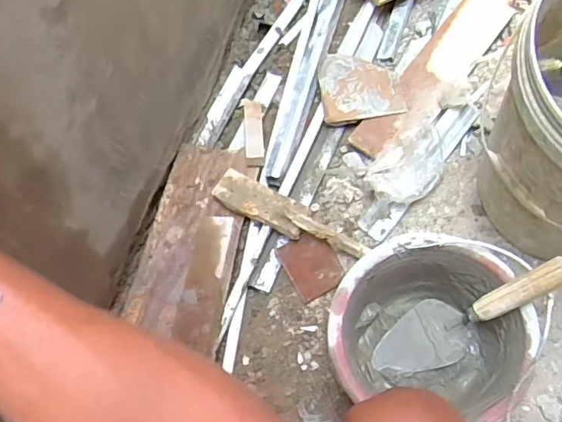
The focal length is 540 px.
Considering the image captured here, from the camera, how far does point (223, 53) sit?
0.99 metres

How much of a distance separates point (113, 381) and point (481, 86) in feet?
2.80

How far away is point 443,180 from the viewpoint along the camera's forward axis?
87.9 centimetres

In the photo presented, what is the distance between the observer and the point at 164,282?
841 millimetres

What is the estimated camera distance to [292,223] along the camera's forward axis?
809mm

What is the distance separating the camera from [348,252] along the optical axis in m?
0.81

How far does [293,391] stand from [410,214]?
337 mm

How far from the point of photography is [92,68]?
2.087ft

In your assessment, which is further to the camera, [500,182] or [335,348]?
[500,182]

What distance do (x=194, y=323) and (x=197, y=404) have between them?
0.52 metres

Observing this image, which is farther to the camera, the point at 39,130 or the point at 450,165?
the point at 450,165

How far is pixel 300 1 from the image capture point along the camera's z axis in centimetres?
106.2

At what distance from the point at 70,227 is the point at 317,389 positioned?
393mm

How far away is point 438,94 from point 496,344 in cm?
44.2

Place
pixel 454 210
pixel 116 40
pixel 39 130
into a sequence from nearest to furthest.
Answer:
pixel 39 130 < pixel 116 40 < pixel 454 210

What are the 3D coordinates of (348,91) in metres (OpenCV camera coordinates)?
(0.114, -0.198, 0.915)

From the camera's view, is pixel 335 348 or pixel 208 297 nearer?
pixel 335 348

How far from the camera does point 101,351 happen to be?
0.26m

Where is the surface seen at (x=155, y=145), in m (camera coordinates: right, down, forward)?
(-0.182, -0.094, 0.828)

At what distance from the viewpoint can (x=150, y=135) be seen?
2.647ft

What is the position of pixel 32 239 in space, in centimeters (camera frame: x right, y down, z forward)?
(-27.3, 3.4, 62.7)

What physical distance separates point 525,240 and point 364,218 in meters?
0.25

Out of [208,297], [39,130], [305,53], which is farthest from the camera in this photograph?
[305,53]
